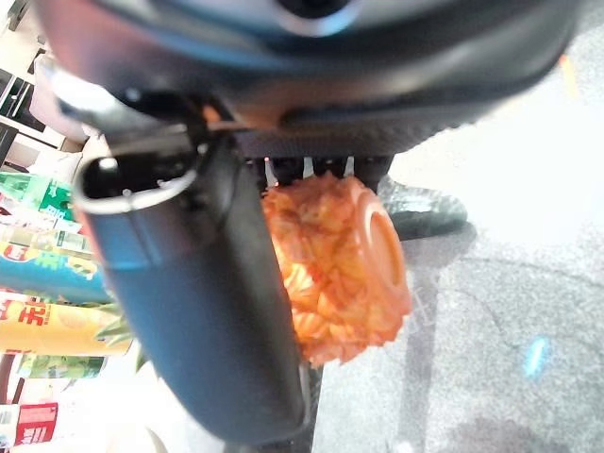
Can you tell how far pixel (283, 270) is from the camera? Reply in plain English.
About 0.105 m.

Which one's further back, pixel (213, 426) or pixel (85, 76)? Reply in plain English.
I think pixel (213, 426).

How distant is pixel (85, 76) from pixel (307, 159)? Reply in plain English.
Roughly 0.090 m.

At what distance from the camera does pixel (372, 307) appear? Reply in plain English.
Estimated at 0.103 m.

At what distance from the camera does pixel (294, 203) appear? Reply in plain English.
Depth: 0.114 m.

